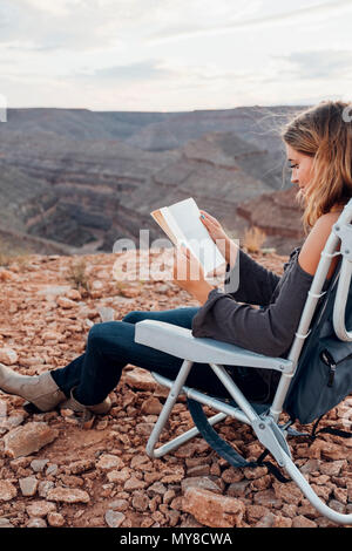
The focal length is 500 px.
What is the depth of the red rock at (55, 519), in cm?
160.5
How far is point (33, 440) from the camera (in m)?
2.012
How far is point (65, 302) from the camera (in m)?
3.559
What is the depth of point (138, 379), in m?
2.445
